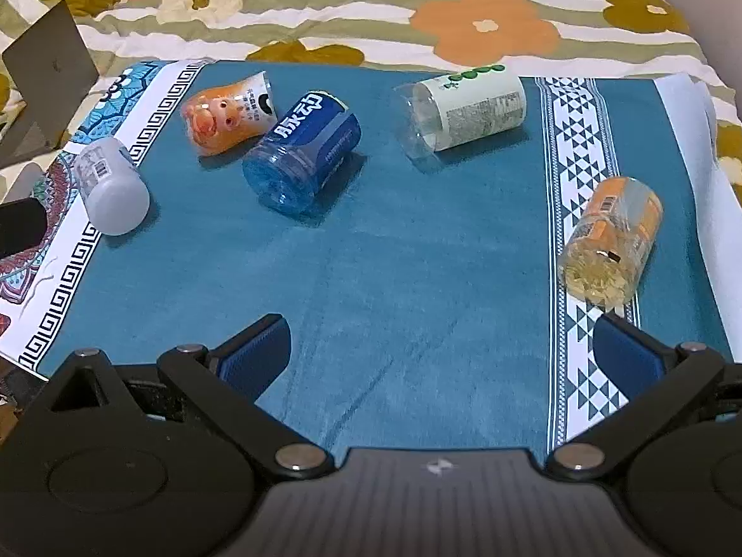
From the camera's viewpoint, the closer of the orange cartoon cup at pixel (231, 113) and the white cup at pixel (108, 185) is the white cup.
Tip to tip, the blue cup at pixel (304, 151) measures about 10.3cm.
The distance from the camera to the orange-yellow cup at pixel (613, 239) is 29.9cm.
The z-distance from the camera to the blue cup at pixel (304, 151) is 34.2cm.
